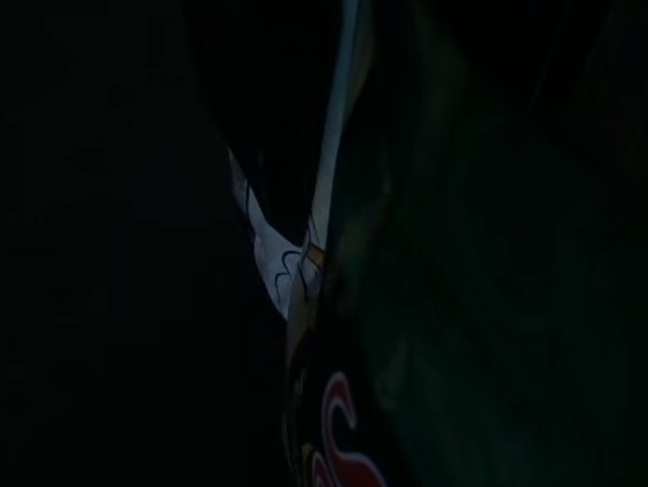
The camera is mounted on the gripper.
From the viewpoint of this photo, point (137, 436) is 51.8cm away.
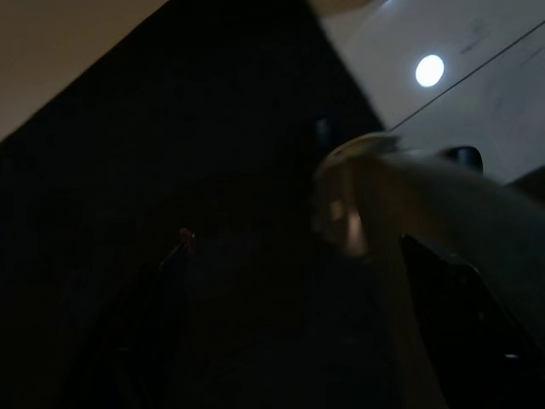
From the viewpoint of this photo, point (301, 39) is 53.2cm away.
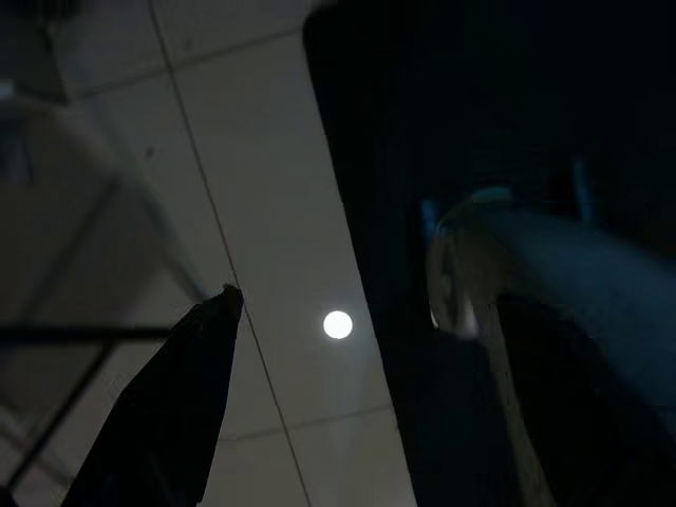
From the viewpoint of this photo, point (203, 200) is 61.7cm away.
